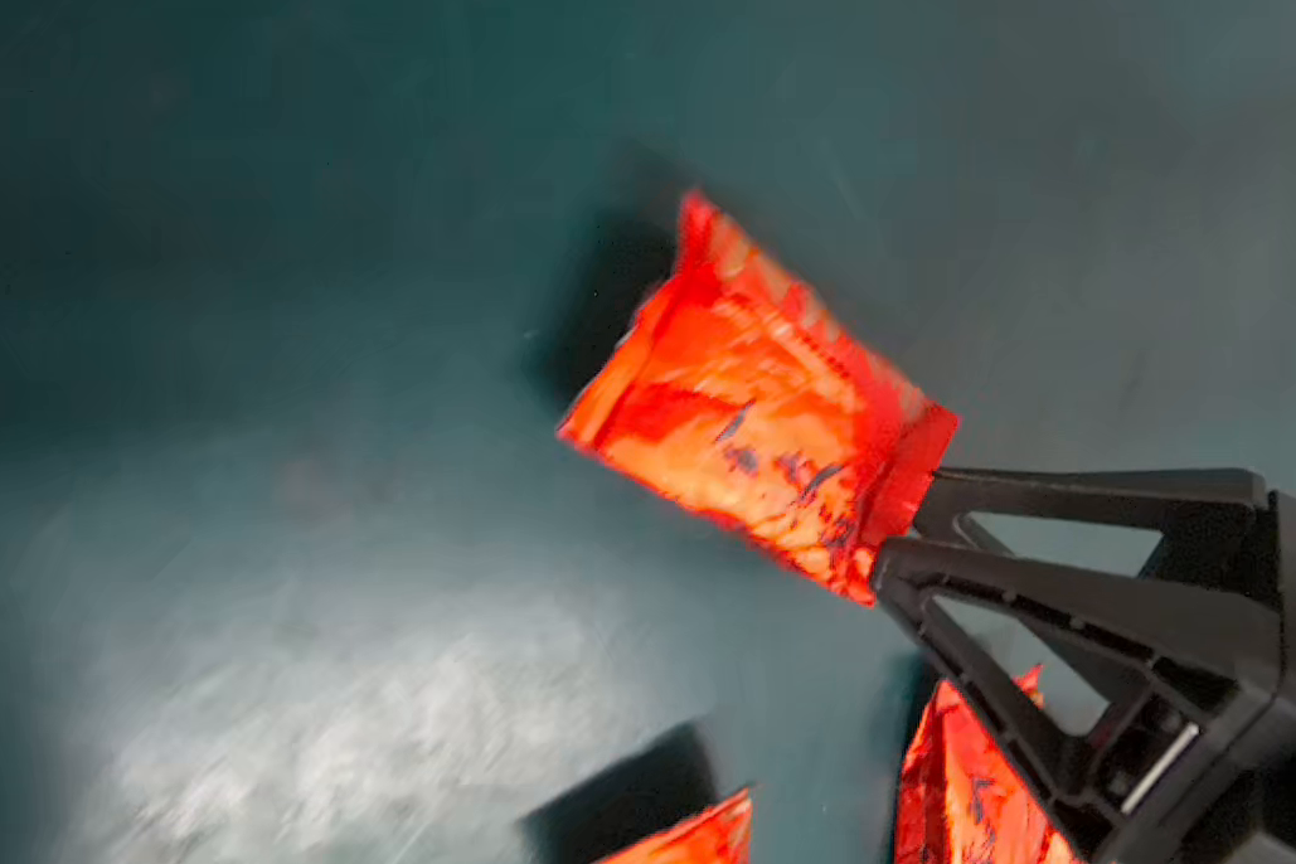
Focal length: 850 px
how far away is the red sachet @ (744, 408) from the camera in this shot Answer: Roughly 0.176 metres.
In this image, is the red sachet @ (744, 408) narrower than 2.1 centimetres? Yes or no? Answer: No.
